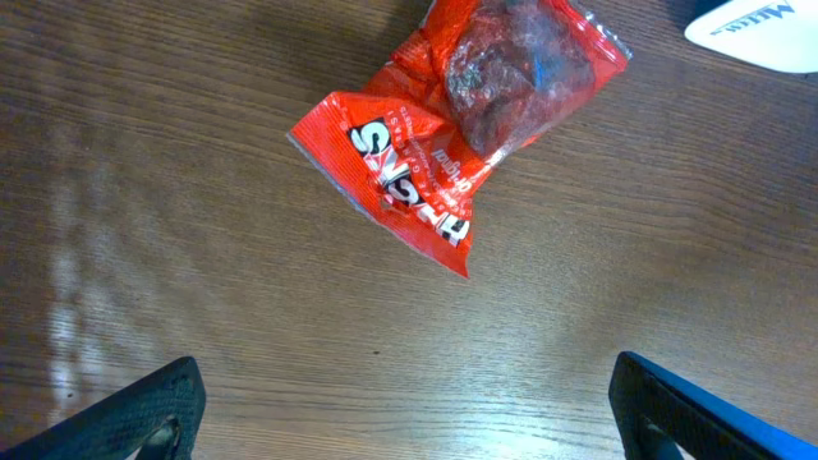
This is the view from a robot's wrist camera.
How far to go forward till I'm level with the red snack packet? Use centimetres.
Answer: 13.8
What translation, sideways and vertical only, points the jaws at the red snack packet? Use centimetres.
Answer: right: 4.6, then up: 5.8
